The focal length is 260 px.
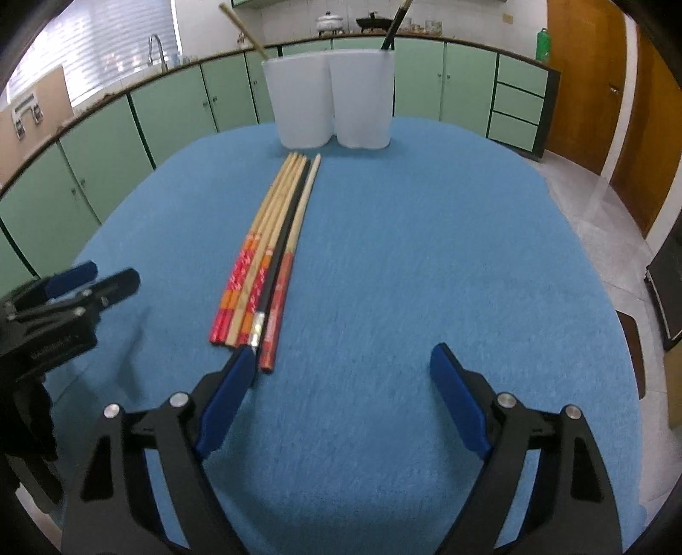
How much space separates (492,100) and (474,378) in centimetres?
195.7

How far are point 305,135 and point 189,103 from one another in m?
1.373

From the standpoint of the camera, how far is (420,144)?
11.31 inches

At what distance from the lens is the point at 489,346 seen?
0.398 ft

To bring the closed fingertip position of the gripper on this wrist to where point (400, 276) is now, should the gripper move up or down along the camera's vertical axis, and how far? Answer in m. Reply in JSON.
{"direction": "up", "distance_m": 0.039}

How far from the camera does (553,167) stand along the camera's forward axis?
1.357 metres

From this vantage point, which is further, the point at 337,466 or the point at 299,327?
the point at 299,327

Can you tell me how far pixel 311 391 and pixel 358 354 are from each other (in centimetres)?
2.9

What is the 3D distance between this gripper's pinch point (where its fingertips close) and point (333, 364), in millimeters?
9

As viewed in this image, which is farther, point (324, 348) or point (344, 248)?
point (344, 248)

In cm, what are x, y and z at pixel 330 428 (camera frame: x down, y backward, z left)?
(6.6, -10.3, 0.5)

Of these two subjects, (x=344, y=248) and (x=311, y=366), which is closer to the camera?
(x=311, y=366)

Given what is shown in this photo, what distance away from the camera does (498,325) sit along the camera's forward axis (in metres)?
0.129

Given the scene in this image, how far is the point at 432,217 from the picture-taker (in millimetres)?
191

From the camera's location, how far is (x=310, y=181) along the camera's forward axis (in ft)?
0.751

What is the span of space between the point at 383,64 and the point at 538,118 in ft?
6.043

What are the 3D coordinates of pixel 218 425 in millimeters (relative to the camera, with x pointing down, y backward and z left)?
(48, -70, 41)

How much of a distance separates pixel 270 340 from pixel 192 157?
1.208ft

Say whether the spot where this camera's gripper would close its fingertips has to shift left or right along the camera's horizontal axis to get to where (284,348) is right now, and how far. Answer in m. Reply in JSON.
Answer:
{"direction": "left", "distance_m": 0.031}

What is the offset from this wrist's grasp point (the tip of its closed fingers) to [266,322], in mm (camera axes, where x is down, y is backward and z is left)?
(-13, -11, 43)

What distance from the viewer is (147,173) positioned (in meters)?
1.005

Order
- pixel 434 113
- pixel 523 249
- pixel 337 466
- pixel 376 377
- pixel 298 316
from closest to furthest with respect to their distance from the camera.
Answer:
pixel 337 466 → pixel 376 377 → pixel 298 316 → pixel 523 249 → pixel 434 113

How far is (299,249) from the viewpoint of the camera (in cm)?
17.7

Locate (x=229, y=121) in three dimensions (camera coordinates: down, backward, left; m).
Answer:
(-1.032, -1.363, 0.737)

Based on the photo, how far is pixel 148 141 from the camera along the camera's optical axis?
92.6 centimetres

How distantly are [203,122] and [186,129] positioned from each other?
134 millimetres

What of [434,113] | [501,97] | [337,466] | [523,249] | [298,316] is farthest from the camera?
[434,113]
